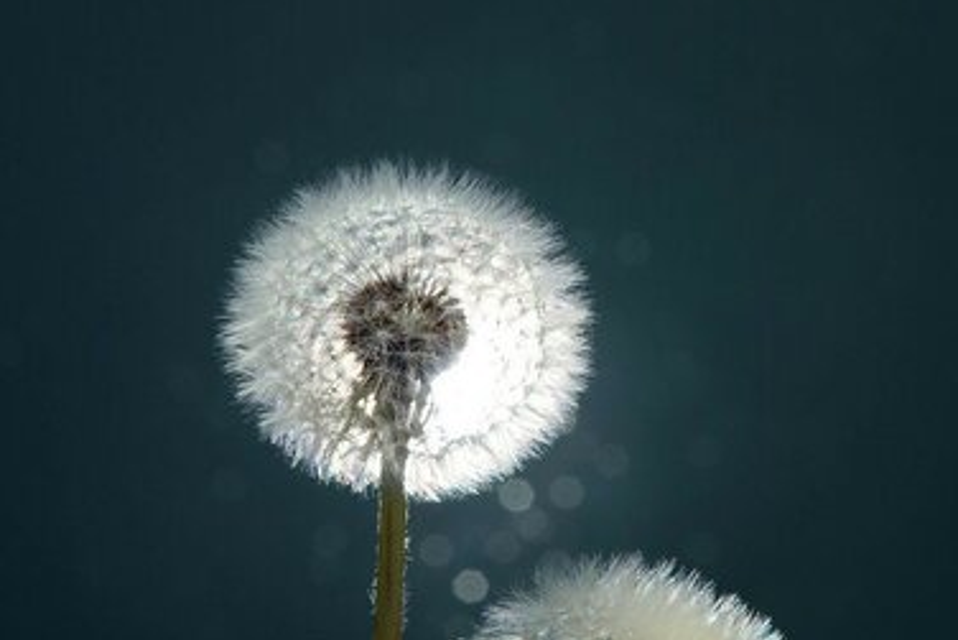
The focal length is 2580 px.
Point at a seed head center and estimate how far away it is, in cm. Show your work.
Pixel: (403, 335)
Opposite edges: (363, 373), (447, 291)
Span in pixels = √((447 − 363)² + (373 − 291)²) = 117 px
True span ≈ 1.4 cm
Depth = focal length × true span ÷ span in pixels = 2580 × 1.4 ÷ 117 = 30.9 cm
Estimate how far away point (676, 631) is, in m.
0.297
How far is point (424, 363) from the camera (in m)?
0.310
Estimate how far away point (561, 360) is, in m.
0.346
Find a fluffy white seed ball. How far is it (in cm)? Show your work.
Pixel: (408, 330)
Opposite edges: (228, 304), (587, 353)
Span in pixels = √((587 − 228)² + (353 − 304)²) = 362 px
True span ≈ 4.6 cm
Depth = focal length × true span ÷ span in pixels = 2580 × 4.6 ÷ 362 = 32.8 cm
